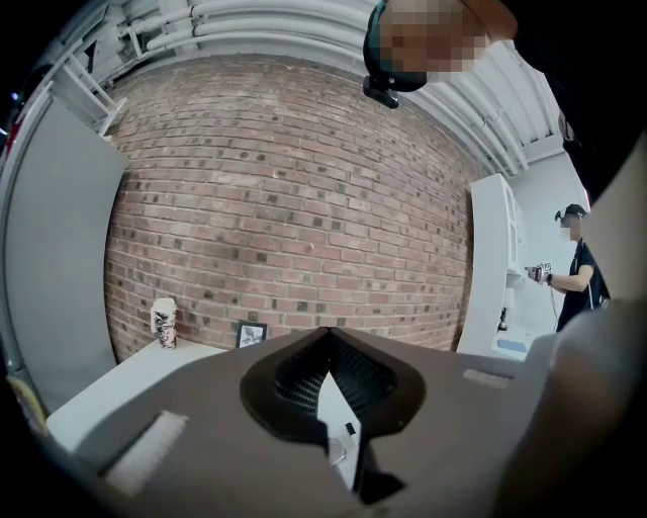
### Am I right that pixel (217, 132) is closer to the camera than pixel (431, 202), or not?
Yes.

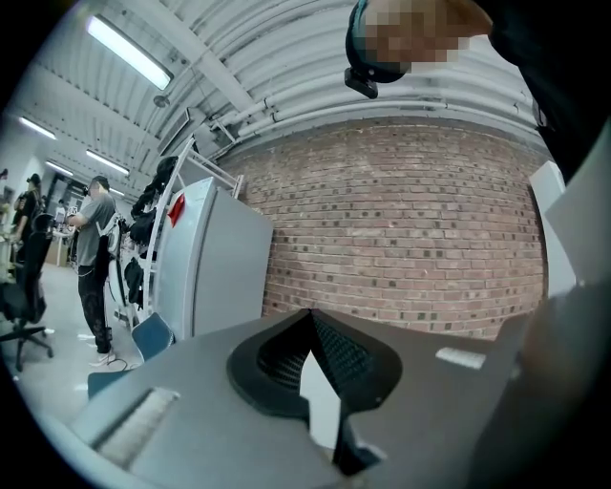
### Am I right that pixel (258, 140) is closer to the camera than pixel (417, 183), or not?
No.

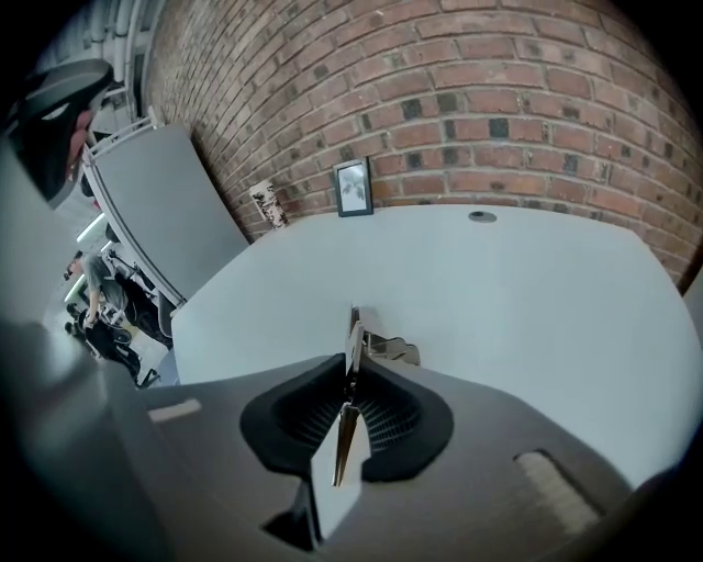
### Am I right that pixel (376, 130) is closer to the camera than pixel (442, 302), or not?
No.

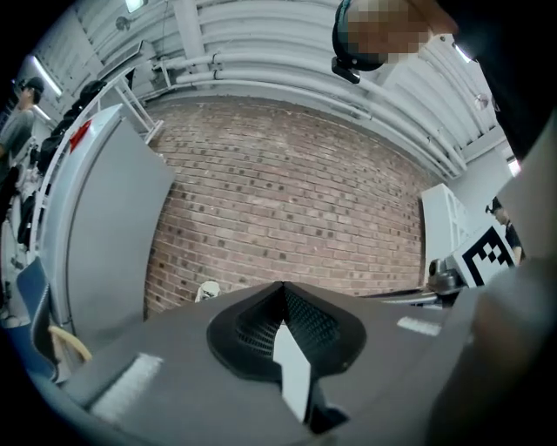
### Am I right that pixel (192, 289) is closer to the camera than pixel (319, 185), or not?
Yes.

